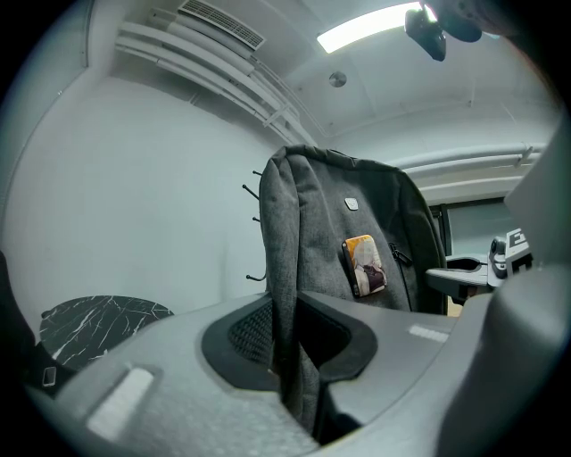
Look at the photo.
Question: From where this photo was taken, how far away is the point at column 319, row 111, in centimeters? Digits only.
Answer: 171.3

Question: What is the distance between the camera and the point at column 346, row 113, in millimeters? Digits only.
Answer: 1680

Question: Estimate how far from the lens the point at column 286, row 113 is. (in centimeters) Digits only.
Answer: 132.2

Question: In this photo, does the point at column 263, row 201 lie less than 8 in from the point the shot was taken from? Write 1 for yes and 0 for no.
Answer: 1

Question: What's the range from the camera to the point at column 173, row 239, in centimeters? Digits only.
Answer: 89.1

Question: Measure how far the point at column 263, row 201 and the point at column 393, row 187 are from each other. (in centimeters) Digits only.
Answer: 21.0

